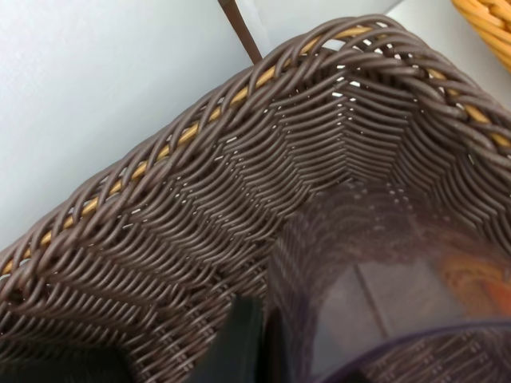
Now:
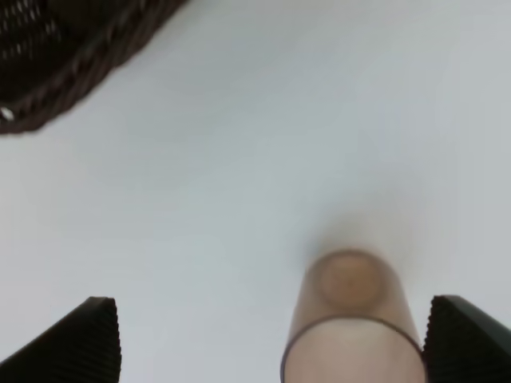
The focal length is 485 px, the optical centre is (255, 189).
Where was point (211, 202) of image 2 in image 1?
out of view
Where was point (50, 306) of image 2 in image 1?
out of view
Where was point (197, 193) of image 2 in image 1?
out of view
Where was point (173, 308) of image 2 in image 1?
out of view
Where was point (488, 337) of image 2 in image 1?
on the gripper
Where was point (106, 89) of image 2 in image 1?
out of view
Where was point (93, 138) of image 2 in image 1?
out of view
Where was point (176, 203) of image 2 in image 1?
out of view
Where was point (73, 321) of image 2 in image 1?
on the gripper
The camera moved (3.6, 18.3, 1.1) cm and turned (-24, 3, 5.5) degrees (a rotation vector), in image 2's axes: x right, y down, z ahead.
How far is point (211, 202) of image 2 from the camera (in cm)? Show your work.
Same point in image 1: out of view, so can't triangulate
Estimated depth ≈ 32.5 cm
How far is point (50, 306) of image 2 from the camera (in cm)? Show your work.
Same point in image 1: out of view, so can't triangulate
Estimated depth ≈ 37.2 cm
